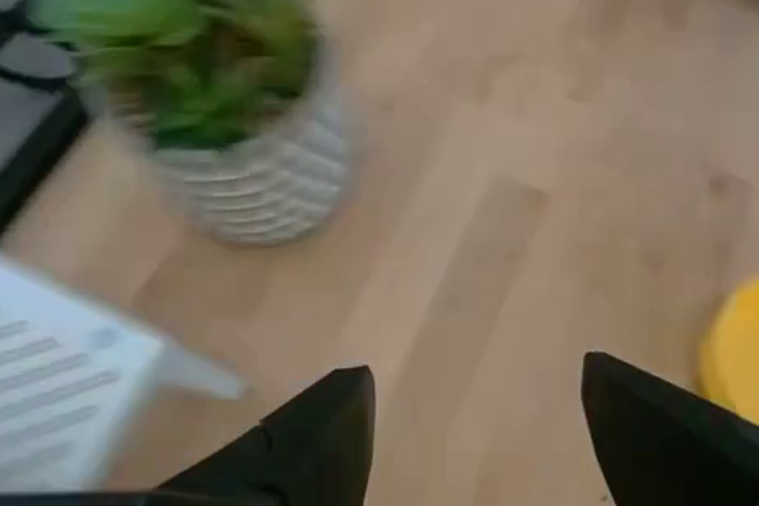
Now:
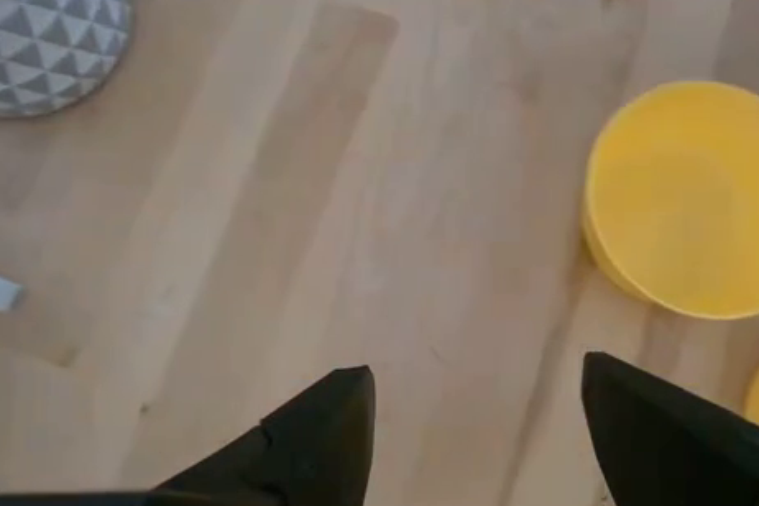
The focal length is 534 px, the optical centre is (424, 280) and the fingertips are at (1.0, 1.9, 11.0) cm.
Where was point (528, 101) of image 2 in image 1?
[650, 268]
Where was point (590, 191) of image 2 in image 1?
[717, 348]
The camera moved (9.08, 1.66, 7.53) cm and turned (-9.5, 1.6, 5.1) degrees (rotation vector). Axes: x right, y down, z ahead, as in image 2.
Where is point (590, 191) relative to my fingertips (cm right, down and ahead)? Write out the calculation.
Same point in image 1: (717, 348)
Lens distortion: small
With the camera's turn undone = (717, 348) rotated by (9.5, -1.6, -5.1) degrees = (698, 234)
Shift in x = 698 − 590 = 108 px
Pixels from centre = 698 − 424 = 274 px
Depth = (focal length × move right − pixels from centre × move ahead) / shift = (534 × 9.08 − 274 × 7.53) / 108 = (4848.72 − 2063.22) / 108 = 2785.5 / 108 = 25.8 cm
Right of the camera = (x − centre x) × depth / focal length = (590 − 424) × 25.8 / 534 = 8.0 cm
Down from the camera = (y − centre y) × depth / focal length = (191 − 280) × 25.8 / 534 = -4.3 cm
From the fingertips = (right, down, depth) − fingertips = (8.0, -4.3, 25.8) − (1.0, 1.9, 11.0) = (7.0, -6.2, 14.8) cm
Between the fingers? no
